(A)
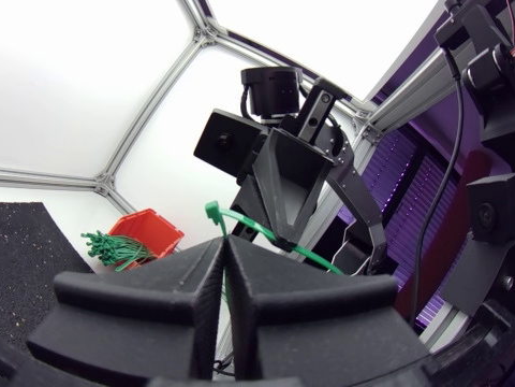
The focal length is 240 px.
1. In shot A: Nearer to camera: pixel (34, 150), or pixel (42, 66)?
Pixel (42, 66)
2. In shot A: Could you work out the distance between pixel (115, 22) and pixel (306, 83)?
About 64.3 cm
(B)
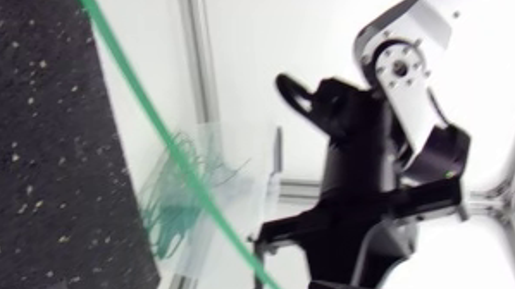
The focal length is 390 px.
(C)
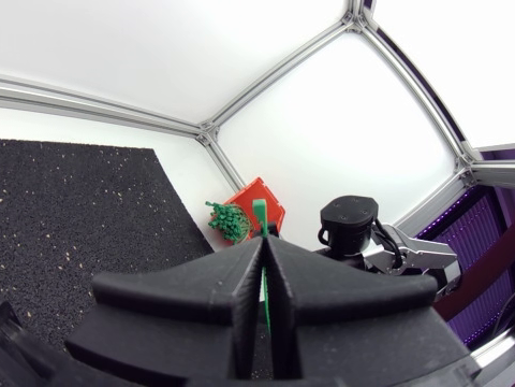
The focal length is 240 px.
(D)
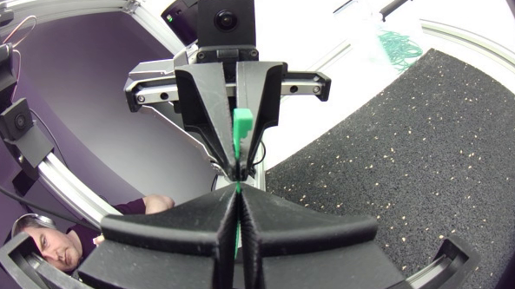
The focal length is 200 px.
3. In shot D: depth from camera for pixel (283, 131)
About 63.1 cm
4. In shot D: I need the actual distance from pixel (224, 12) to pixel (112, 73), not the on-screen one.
About 209.3 cm
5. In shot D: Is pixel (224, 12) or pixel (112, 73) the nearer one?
Pixel (224, 12)
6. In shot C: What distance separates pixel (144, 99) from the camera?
About 55.6 cm
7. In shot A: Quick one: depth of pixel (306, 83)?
About 76.8 cm
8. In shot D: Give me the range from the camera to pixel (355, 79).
About 52.0 cm
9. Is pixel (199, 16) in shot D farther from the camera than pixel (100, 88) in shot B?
No
